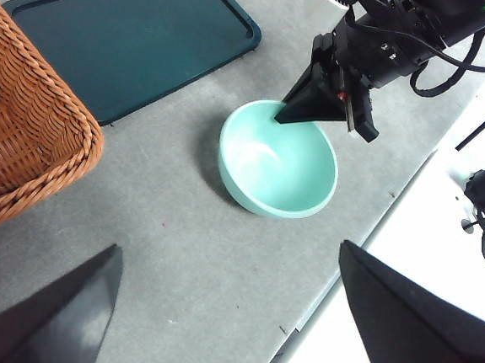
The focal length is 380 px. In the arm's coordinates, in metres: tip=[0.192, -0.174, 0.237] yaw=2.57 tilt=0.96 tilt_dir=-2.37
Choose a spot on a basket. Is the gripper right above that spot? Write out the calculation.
Basket: pixel (24, 127)
Where the gripper would land: (151, 343)
Error right in the image ≈ -0.127 m
Error up in the image ≈ 0.159 m
Image right, in the arm's axes = (cos(yaw), sin(yaw)) = (cos(2.57), sin(2.57)) = (-0.841, 0.541)
Image up, in the arm's axes = (-sin(yaw), cos(yaw)) = (-0.541, -0.841)
Move = error right × image right + error up × image up = -0.127 × (-0.841, 0.541) + 0.159 × (-0.541, -0.841) = (0.021, -0.202) m
Goal = tip + move = (0.192, -0.174) + (0.021, -0.202) = (0.213, -0.376) m
Length of the move = √(0.021² + (-0.202)²) = 0.203 m
Lined up (within 0.02 m)? 0.203 ≥ 0.02, so no
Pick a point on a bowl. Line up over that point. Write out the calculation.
Bowl: pixel (277, 159)
Where the gripper would land: (151, 343)
Error right in the image ≈ 0.116 m
Error up in the image ≈ 0.188 m
Image right, in the arm's axes = (cos(yaw), sin(yaw)) = (cos(2.57), sin(2.57)) = (-0.841, 0.541)
Image up, in the arm's axes = (-sin(yaw), cos(yaw)) = (-0.541, -0.841)
Move = error right × image right + error up × image up = 0.116 × (-0.841, 0.541) + 0.188 × (-0.541, -0.841) = (-0.199, -0.095) m
Goal = tip + move = (0.192, -0.174) + (-0.199, -0.095) = (-0.007, -0.269) m
Length of the move = √((-0.199)² + (-0.095)²) = 0.221 m
Already lined up (within 0.02 m)? 0.221 ≥ 0.02, so no
